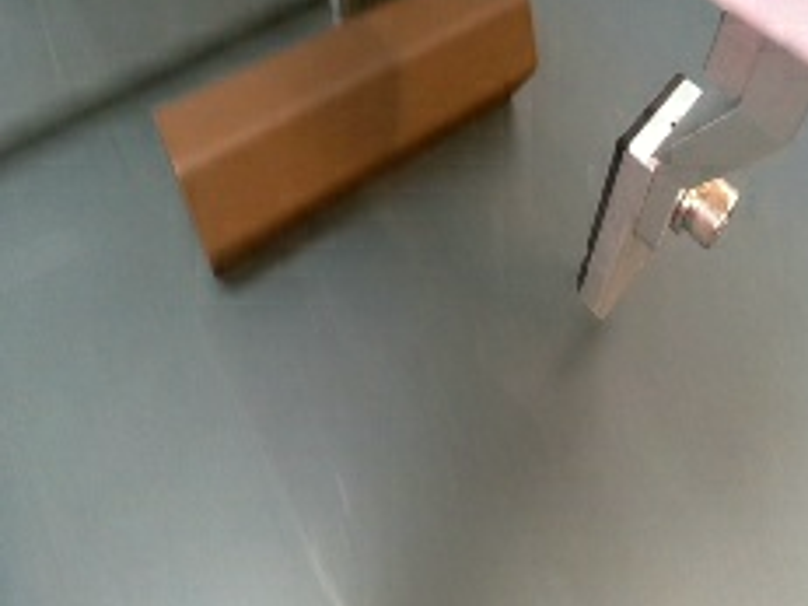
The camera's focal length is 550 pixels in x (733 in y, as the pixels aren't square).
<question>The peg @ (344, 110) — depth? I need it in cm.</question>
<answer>roughly 13.7 cm</answer>
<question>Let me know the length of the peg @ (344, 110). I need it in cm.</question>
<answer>roughly 9.9 cm</answer>
